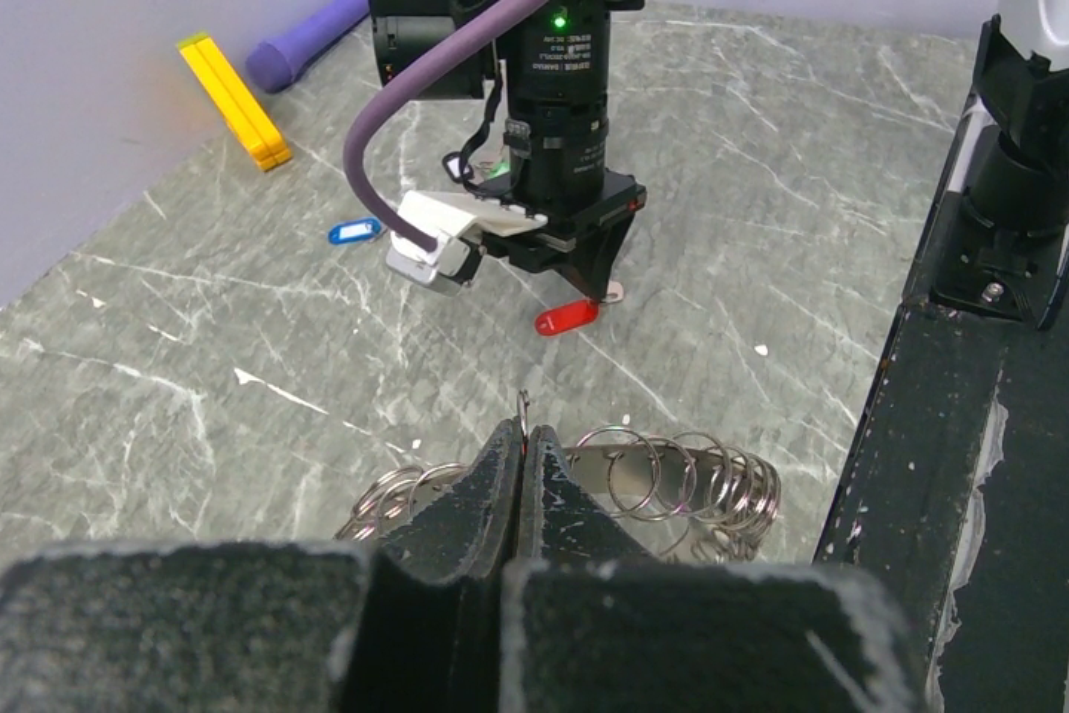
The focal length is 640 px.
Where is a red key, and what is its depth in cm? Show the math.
Position in the image: (573, 315)
Opposite edges: (535, 327), (599, 308)
Apparent span = √((599 − 535)² + (327 − 308)²) = 67 px
True span ≈ 4.9 cm
Distance = focal length × true span / apparent span = 640 × 4.9 / 67 = 46.8 cm
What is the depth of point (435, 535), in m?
0.083
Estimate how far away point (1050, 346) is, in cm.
40.5
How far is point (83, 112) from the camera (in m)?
0.594
